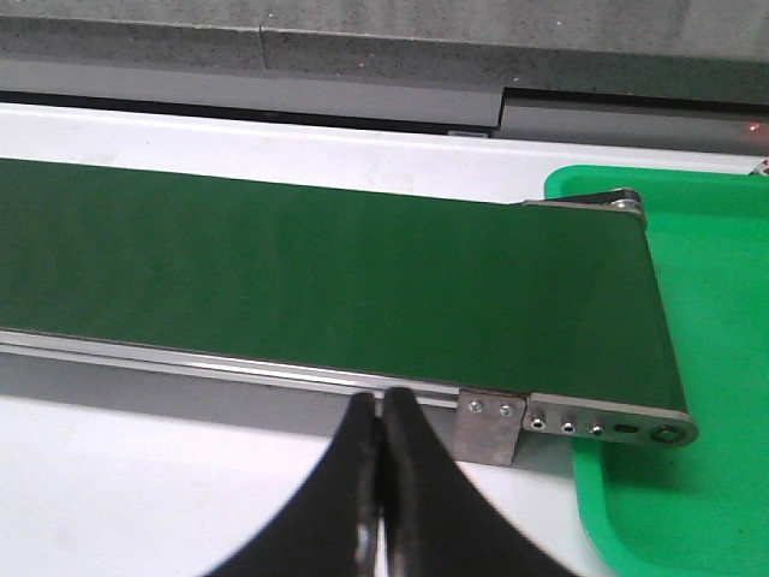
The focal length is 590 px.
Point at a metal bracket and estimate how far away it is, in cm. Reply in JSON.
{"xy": [490, 428], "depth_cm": 30.9}
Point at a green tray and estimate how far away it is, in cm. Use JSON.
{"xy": [697, 480], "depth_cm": 32.9}
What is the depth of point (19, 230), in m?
0.375
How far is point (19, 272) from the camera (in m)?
0.348
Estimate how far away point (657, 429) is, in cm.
28.4
